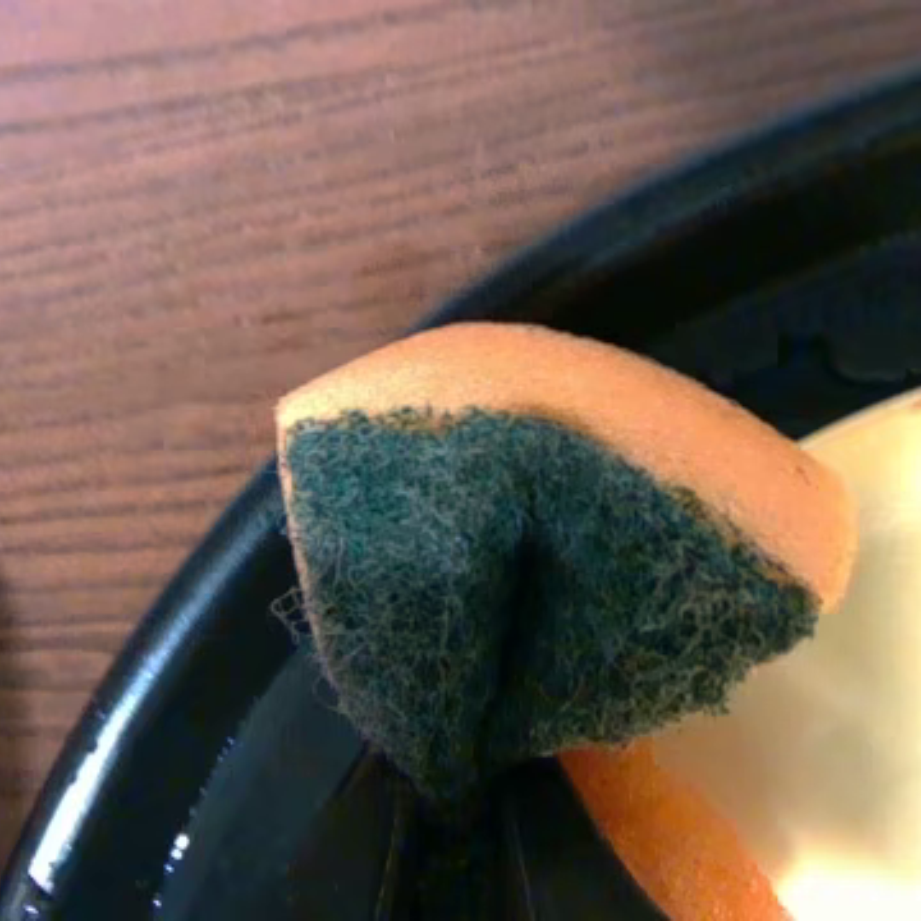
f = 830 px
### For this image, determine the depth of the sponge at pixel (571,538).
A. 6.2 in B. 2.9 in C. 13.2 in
B.

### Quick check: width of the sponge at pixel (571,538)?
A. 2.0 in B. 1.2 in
A.

